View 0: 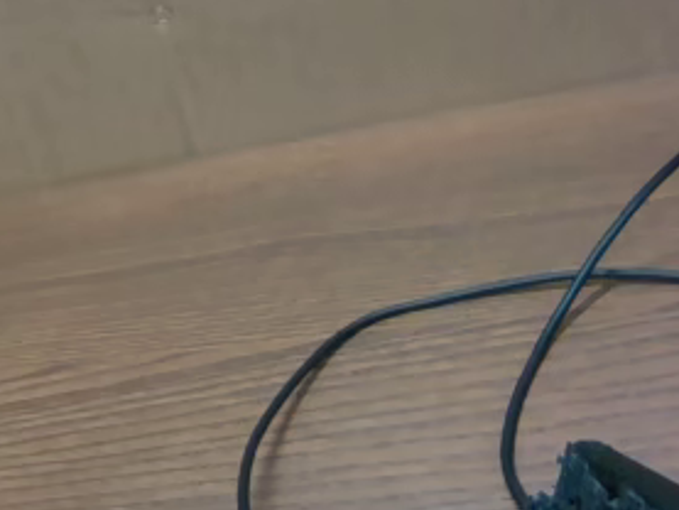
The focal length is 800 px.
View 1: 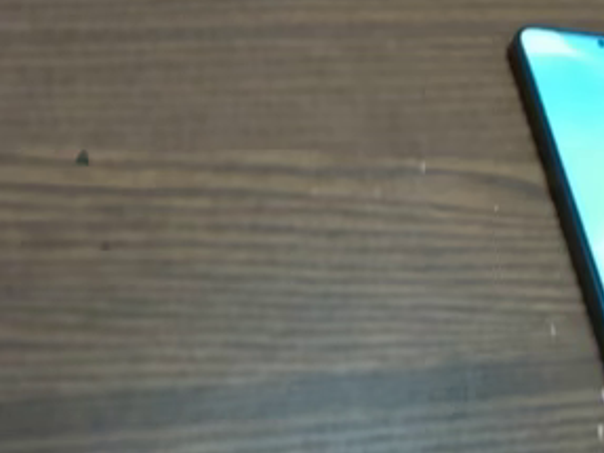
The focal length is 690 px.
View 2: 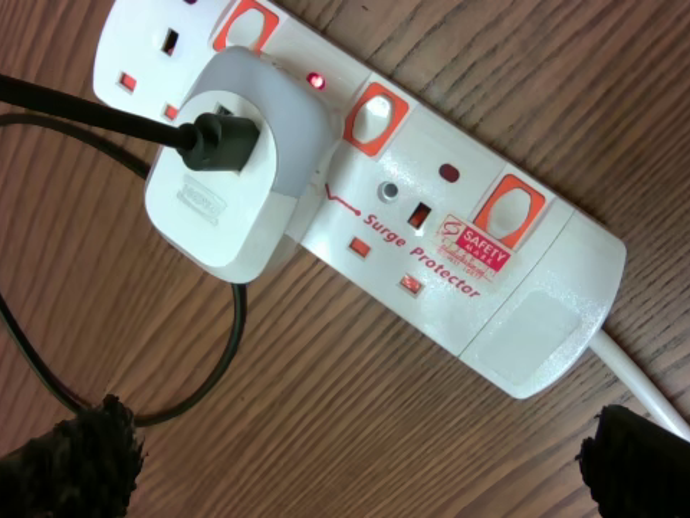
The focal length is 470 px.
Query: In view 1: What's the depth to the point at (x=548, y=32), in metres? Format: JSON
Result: {"answer_m": 0.25}
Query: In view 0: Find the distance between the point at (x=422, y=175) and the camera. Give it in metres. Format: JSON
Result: {"answer_m": 0.55}
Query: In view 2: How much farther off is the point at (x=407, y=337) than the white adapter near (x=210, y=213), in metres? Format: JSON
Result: {"answer_m": 0.06}
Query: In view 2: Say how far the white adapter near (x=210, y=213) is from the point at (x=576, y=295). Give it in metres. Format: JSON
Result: {"answer_m": 0.12}
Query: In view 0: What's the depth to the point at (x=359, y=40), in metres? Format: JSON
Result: {"answer_m": 0.60}
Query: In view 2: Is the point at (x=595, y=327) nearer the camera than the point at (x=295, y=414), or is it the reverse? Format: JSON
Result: {"answer": "point at (x=595, y=327)"}
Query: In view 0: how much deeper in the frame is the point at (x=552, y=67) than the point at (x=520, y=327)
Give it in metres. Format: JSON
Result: {"answer_m": 0.21}
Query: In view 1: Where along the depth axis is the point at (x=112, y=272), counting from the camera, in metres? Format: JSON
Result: {"answer_m": 0.18}
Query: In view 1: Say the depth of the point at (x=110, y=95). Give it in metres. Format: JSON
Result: {"answer_m": 0.21}
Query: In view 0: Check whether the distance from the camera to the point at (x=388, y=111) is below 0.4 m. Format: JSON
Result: {"answer": false}
